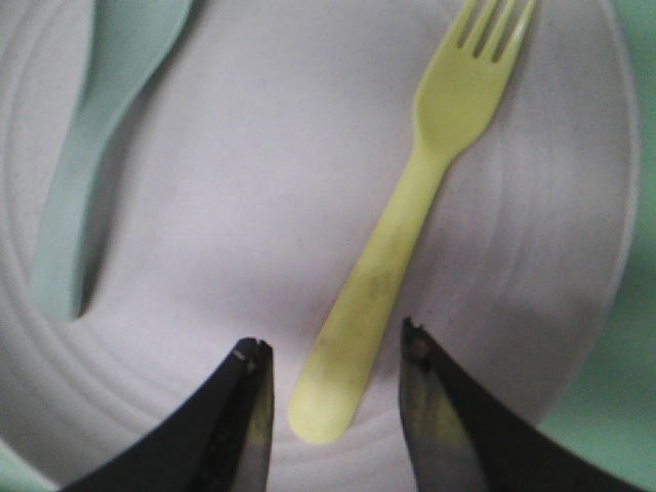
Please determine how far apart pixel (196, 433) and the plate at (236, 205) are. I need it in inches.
4.4 in
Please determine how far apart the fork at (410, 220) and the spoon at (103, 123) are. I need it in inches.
4.1 in
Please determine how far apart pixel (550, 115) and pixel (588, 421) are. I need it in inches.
4.2 in
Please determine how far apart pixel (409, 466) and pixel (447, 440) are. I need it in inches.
3.7 in
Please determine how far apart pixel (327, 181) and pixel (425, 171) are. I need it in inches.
1.4 in
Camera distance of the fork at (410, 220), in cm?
16.4 cm
